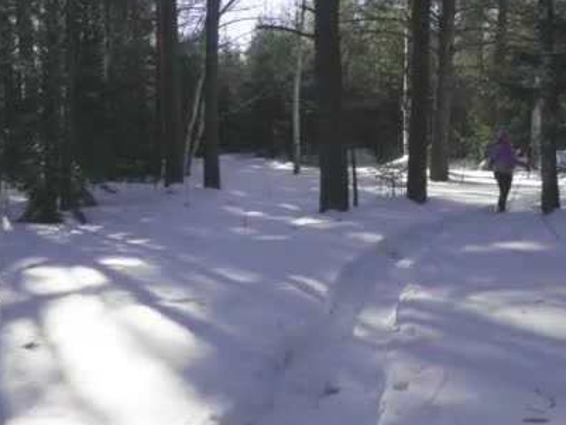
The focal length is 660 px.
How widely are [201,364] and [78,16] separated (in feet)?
49.0

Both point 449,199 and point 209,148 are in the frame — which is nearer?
point 449,199

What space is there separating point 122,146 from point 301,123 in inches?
843

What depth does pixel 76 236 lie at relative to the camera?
11972 millimetres

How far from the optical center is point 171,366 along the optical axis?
4965 mm

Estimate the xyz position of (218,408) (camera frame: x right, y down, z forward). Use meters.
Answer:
(-0.41, 1.25, 4.27)

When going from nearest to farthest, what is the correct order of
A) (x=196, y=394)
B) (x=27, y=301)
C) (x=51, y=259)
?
(x=196, y=394) < (x=27, y=301) < (x=51, y=259)

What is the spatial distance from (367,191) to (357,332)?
11912mm

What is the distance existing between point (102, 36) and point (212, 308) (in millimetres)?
19274

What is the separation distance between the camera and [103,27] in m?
23.8

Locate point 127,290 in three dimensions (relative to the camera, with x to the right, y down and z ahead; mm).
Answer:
(-1615, 811, 7028)

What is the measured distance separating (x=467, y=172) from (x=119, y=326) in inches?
893

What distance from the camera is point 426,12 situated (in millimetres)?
14419

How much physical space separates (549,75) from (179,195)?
1050 centimetres

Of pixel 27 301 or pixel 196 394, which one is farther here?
pixel 27 301

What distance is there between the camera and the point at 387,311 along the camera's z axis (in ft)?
22.1

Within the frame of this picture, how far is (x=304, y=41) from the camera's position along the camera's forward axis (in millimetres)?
29061

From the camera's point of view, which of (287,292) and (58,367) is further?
(287,292)

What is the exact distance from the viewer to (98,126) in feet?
65.2

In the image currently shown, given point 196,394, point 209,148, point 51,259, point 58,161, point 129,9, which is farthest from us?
point 129,9

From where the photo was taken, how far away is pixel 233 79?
43779mm

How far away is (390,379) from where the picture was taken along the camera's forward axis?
4.87 metres

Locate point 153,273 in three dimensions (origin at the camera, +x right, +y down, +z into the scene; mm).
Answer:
(-1531, 719, 7945)
